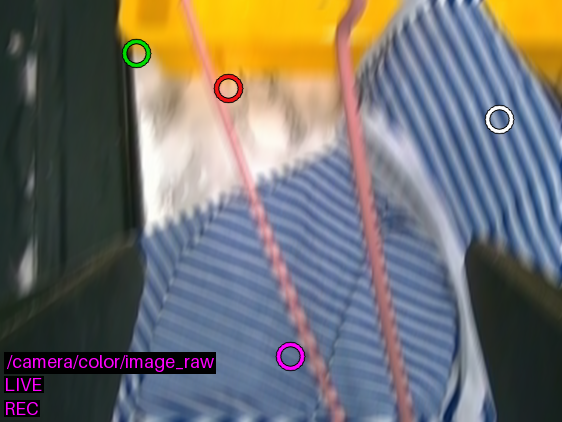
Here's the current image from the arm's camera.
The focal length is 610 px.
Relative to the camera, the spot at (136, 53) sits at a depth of 46.1 centimeters.
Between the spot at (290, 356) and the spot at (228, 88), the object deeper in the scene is the spot at (228, 88).
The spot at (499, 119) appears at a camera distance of 32.5 centimeters.
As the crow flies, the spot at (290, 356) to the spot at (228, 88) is 20.6 centimeters.
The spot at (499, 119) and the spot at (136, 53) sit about 27.7 centimeters from each other.
